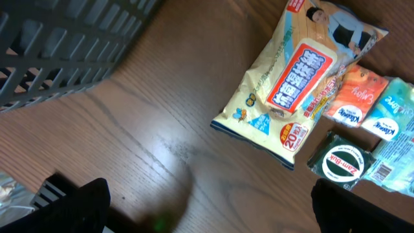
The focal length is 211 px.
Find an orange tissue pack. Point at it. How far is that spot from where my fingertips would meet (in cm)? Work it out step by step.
Where the fingertips would meet: pixel (206, 191), depth ≈ 9.5 cm
Orange tissue pack: pixel (352, 97), depth ≈ 26.8 cm
Ahead = object depth - fingertip depth = 26.8 - 9.5 = 17.3 cm
Right of the fingertips ≈ 18.6 cm
Down from the fingertips ≈ -5.9 cm
Distance = √(ahead² + right² + down²) = √(17.3² + 18.6² + (-5.9)²) = 26.1 cm
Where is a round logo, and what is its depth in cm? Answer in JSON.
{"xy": [342, 162], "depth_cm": 28.9}
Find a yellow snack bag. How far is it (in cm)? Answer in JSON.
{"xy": [294, 85], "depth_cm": 26.6}
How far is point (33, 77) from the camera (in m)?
0.172
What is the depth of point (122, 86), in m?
0.325
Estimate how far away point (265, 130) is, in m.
0.279
